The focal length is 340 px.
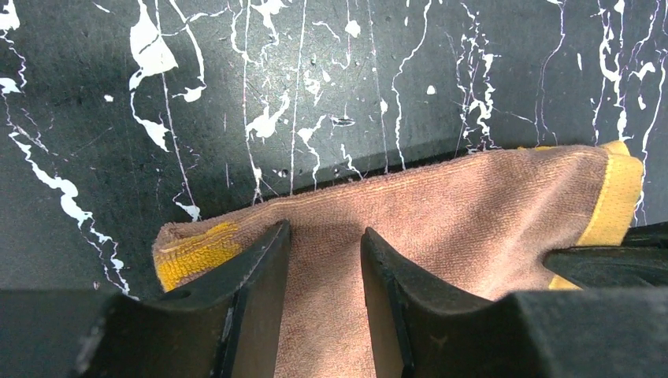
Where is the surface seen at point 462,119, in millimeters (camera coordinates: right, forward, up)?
(70, 176, 38)

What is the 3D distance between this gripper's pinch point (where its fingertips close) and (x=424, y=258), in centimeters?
5.4

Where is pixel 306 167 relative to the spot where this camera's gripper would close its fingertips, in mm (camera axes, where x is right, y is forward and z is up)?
(-7, 3, 30)

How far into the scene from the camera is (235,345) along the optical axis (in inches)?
2.71

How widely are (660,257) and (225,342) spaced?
182 mm

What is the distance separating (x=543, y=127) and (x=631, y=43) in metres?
0.079

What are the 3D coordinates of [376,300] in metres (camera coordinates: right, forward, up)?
(0.013, 0.095, -0.030)

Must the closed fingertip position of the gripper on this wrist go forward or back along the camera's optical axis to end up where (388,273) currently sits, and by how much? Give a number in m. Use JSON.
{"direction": "back", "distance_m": 0.058}

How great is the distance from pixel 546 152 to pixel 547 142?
0.049 m

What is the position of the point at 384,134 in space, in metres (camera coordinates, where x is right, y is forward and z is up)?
(0.027, 0.162, 0.028)

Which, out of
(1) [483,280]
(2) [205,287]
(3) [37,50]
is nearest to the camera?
(2) [205,287]

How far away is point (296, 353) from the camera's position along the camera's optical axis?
155 mm

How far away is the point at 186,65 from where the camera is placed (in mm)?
126

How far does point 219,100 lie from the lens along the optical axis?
0.133m

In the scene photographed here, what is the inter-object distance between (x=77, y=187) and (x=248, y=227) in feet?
0.209

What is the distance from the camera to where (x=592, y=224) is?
0.558 feet

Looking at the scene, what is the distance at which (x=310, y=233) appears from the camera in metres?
0.147

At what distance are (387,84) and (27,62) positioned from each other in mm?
134

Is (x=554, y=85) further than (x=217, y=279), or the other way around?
(x=554, y=85)

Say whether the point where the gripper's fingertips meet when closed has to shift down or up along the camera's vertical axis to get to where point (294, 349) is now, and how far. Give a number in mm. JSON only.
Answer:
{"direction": "down", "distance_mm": 53}

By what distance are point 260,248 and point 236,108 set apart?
0.192 ft

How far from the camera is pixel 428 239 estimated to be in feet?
0.538

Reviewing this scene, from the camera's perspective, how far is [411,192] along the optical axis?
152 millimetres

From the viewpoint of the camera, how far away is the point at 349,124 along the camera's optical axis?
155mm

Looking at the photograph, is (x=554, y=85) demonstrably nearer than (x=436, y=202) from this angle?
No

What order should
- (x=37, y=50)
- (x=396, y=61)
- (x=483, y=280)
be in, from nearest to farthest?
(x=37, y=50), (x=396, y=61), (x=483, y=280)

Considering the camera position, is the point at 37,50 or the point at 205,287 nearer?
the point at 205,287
